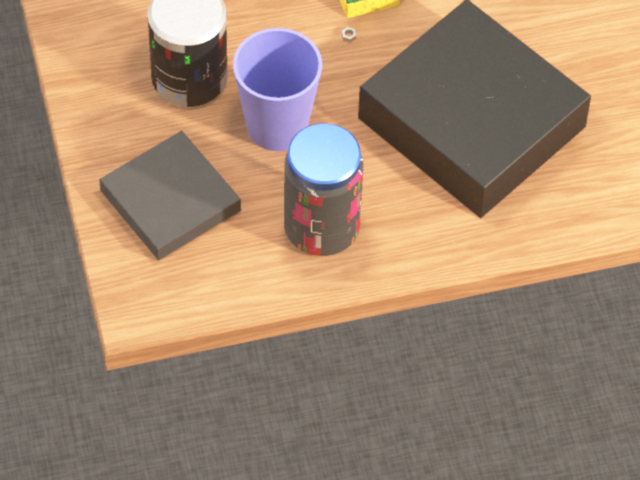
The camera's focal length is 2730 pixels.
**Question:** If I drew a straight line from the jar located at (323, 189) to point (129, 183), how long would it be? Tell me briefly.
**Answer:** Somewhere around 0.21 m.

**Question:** What's the camera depth reading for point (531, 87)? Tell me briefly.
**Answer:** About 2.59 m from the camera.

**Question:** distance from camera to the box located at (473, 107)? Answer in a sentence.
**Answer:** It's about 2.57 m away.

